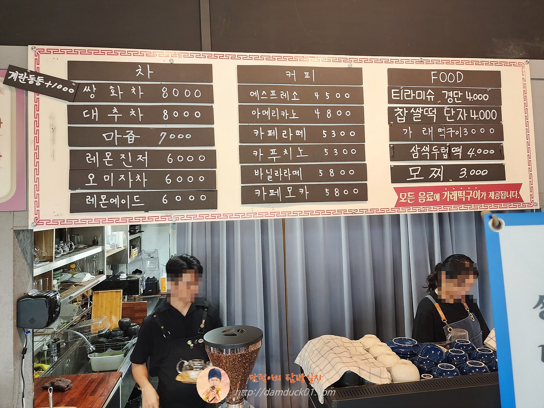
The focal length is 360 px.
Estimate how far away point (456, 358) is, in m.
1.364
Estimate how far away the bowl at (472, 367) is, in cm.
129.0
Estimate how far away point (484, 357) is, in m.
1.375
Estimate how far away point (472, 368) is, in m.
1.260
